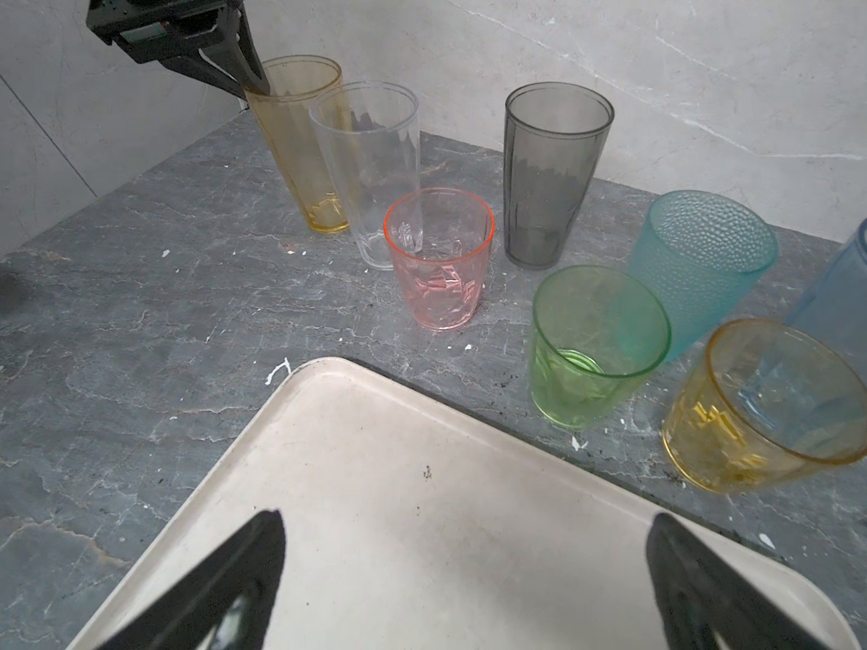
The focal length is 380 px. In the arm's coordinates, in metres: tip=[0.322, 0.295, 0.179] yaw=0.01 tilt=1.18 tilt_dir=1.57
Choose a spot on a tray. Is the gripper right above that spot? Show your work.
Tray: at (460, 540)
Spot straight below the gripper: (465, 607)
Error right in the image ≈ -0.004 m
Error up in the image ≈ 0.031 m
Image right, in the arm's axes = (cos(yaw), sin(yaw)) = (cos(0.01), sin(0.01)) = (1.000, 0.010)
Image up, in the arm's axes = (-sin(yaw), cos(yaw)) = (-0.010, 1.000)
Move = error right × image right + error up × image up = -0.004 × (1.000, 0.010) + 0.031 × (-0.010, 1.000) = (-0.004, 0.031) m
New position = tip + move = (0.322, 0.295) + (-0.004, 0.031) = (0.318, 0.326) m
Length of the move = √((-0.004)² + 0.031²) = 0.031 m
Lined up (within 0.02 m)? 0.031 ≥ 0.02, so no
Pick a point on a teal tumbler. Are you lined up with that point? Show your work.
Teal tumbler: at (686, 225)
Spot straight below the gripper: (465, 607)
Error right in the image ≈ 0.156 m
Error up in the image ≈ 0.201 m
Image right, in the arm's axes = (cos(yaw), sin(yaw)) = (cos(0.01), sin(0.01)) = (1.000, 0.010)
Image up, in the arm's axes = (-sin(yaw), cos(yaw)) = (-0.010, 1.000)
Move = error right × image right + error up × image up = 0.156 × (1.000, 0.010) + 0.201 × (-0.010, 1.000) = (0.154, 0.203) m
New position = tip + move = (0.322, 0.295) + (0.154, 0.203) = (0.476, 0.498) m
Length of the move = √(0.154² + 0.203²) = 0.255 m
Lined up (within 0.02 m)? 0.255 ≥ 0.02, so no
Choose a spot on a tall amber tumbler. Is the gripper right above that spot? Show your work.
Tall amber tumbler: at (302, 75)
Spot straight below the gripper: (465, 607)
Error right in the image ≈ -0.156 m
Error up in the image ≈ 0.359 m
Image right, in the arm's axes = (cos(yaw), sin(yaw)) = (cos(0.01), sin(0.01)) = (1.000, 0.010)
Image up, in the arm's axes = (-sin(yaw), cos(yaw)) = (-0.010, 1.000)
Move = error right × image right + error up × image up = -0.156 × (1.000, 0.010) + 0.359 × (-0.010, 1.000) = (-0.160, 0.357) m
New position = tip + move = (0.322, 0.295) + (-0.160, 0.357) = (0.162, 0.652) m
Length of the move = √((-0.160)² + 0.357²) = 0.391 m
Lined up (within 0.02 m)? 0.391 ≥ 0.02, so no
